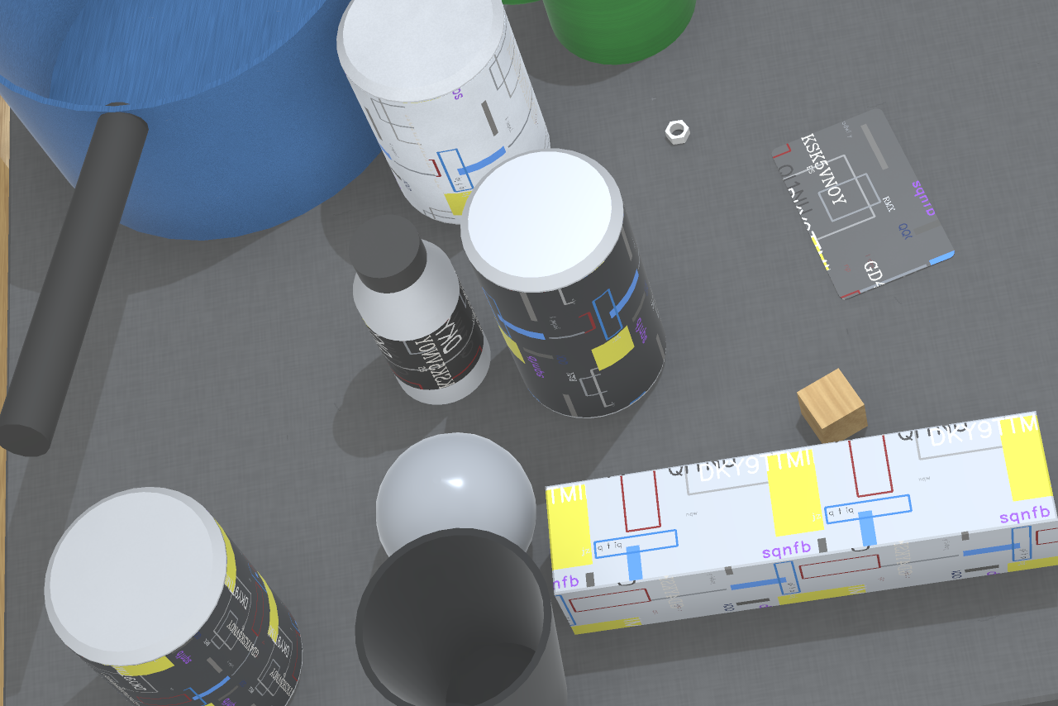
Operator: Depth reading at the bottle seen at (417, 312)? Report lengths in centimeters.
Robot: Depth: 93.2 cm.
Operator: What is the distance between the camera and the card seen at (862, 204)? Report lengths in centimeters.
Robot: Roughly 100.1 cm.
Operator: The nut seen at (677, 126) closer than the box seen at (803, 524)?
Robot: No
Operator: Taking depth into account, what's the distance between pixel (538, 398) and the bottle seen at (417, 312)? Report lengths in centimeters.
Robot: My estimate is 7.8 cm.
Operator: Report the point-to-point distance between the card seen at (862, 204) and pixel (776, 189). Report lengths in centimeters.
Robot: About 4.0 cm, straight-line.
Operator: From where this photo was taken, how far away is pixel (566, 504)? Report lengths in centimeters.
Robot: 91.1 cm or so.
Operator: What's the distance from my viewpoint to pixel (447, 683)? Report lengths in centimeters.
Robot: Approximately 93.1 cm.
